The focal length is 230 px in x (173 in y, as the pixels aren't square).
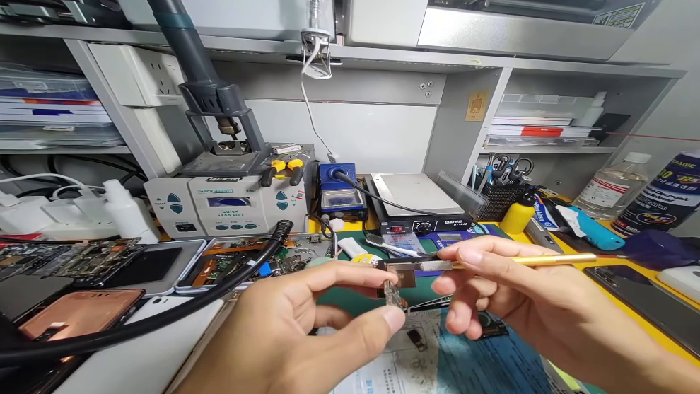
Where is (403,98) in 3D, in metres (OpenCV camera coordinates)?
(0.118, -0.291, 0.467)

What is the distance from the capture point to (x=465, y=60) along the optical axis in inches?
10.80

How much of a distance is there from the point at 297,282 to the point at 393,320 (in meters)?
0.06

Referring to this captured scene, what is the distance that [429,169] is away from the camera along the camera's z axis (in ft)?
1.88

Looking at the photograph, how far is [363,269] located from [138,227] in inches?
14.24

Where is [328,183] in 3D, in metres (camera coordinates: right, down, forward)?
(-0.039, -0.034, 0.429)

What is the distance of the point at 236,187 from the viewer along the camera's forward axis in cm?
31.0

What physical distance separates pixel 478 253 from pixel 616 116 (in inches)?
22.21

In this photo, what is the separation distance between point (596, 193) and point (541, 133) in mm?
213

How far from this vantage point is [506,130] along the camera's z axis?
13.81 inches

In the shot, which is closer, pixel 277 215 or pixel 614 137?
pixel 277 215

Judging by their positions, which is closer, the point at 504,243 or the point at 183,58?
the point at 504,243

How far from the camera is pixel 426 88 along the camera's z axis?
44.7 centimetres

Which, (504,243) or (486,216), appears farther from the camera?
(486,216)

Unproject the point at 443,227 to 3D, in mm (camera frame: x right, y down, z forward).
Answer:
(159, 67, 380)

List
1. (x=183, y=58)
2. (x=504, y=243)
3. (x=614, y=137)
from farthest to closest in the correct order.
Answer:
(x=614, y=137) > (x=183, y=58) > (x=504, y=243)

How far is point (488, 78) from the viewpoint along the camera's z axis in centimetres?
31.1

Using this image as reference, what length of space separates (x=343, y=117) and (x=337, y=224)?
1.235ft

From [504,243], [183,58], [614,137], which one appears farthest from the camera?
[614,137]

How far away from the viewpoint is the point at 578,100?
13.07 inches

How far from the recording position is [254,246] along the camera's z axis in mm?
364

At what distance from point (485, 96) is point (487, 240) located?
323mm

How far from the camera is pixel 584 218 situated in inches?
14.49
